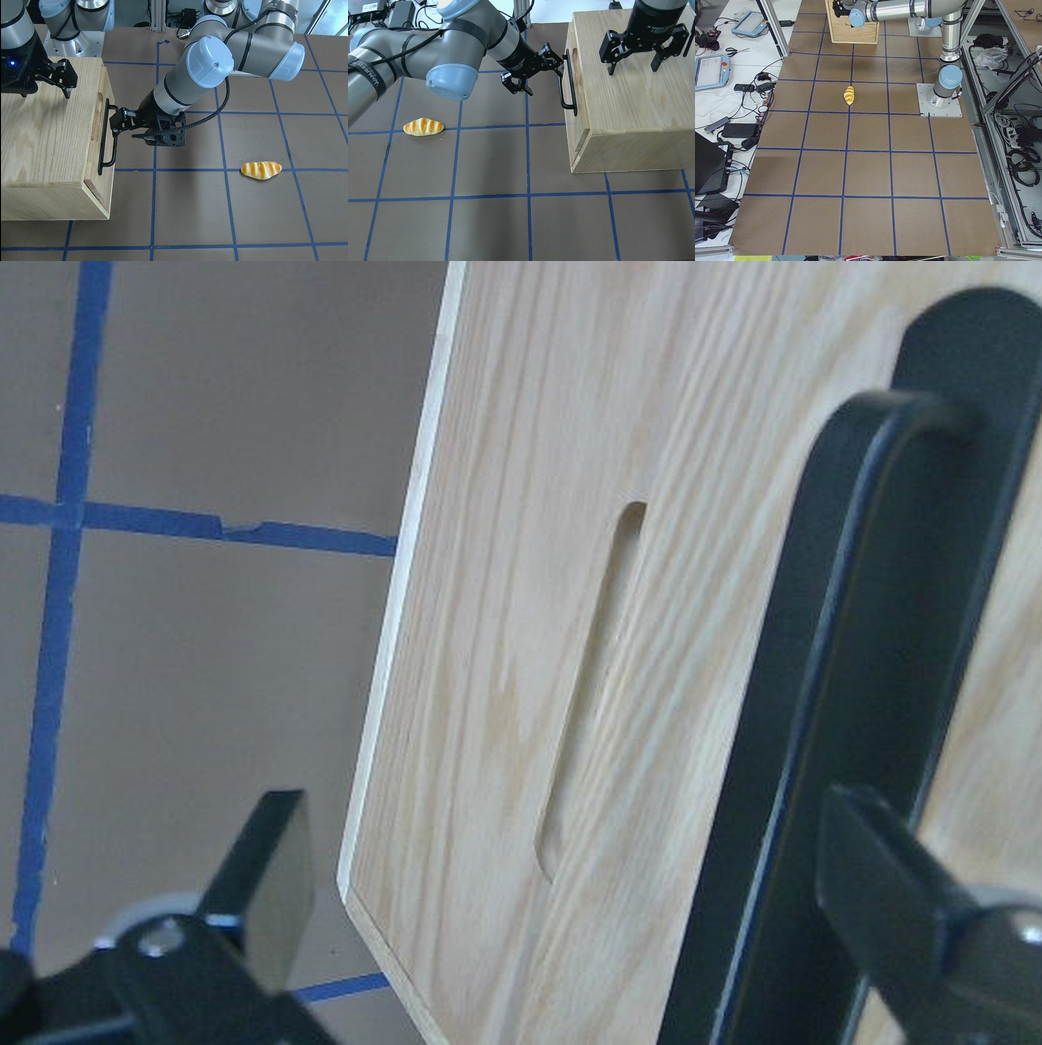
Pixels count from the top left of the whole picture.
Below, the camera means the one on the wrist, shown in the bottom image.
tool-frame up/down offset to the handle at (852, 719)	Up 2.1cm.
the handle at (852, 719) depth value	14.8cm.
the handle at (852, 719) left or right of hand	Right.
